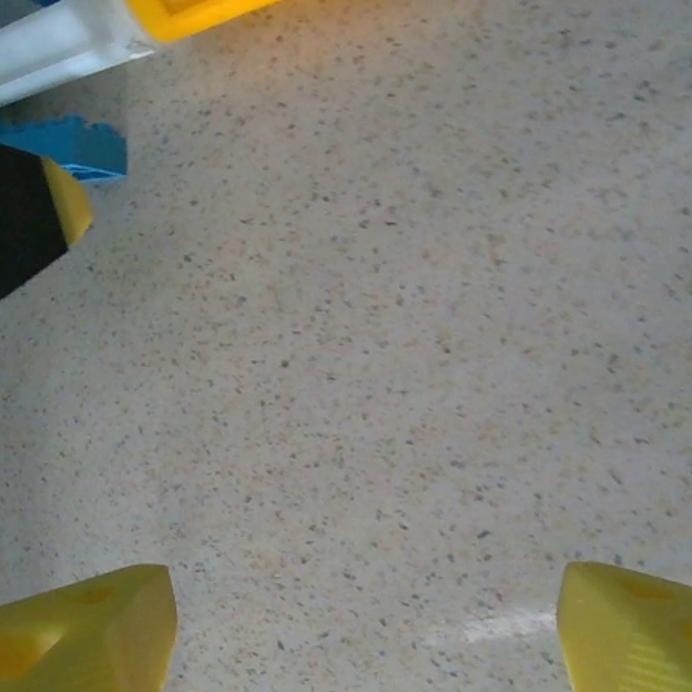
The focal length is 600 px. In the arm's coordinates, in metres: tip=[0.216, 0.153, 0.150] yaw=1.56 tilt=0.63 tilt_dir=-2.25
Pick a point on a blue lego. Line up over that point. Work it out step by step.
Blue lego: pixel (89, 151)
Going straight down, the gripper lands at: (559, 437)
Gap right in the image: about -0.212 m
Gap up in the image: about 0.126 m
Image right, in the arm's axes = (cos(yaw), sin(yaw)) = (cos(1.56), sin(1.56)) = (0.011, 1.000)
Image up, in the arm's axes = (-sin(yaw), cos(yaw)) = (-1.000, 0.011)
Move = gap right * image right + gap up * image up = -0.212 * (0.011, 1.000) + 0.126 * (-1.000, 0.011) = (-0.128, -0.211) m
Goal = tip + move = (0.216, 0.153) + (-0.128, -0.211) = (0.088, -0.058) m
Length of the move = sqrt((-0.128)^2 + (-0.211)^2) = 0.247 m
Already lined up (within 0.02 m)? 0.247 >= 0.02, so no
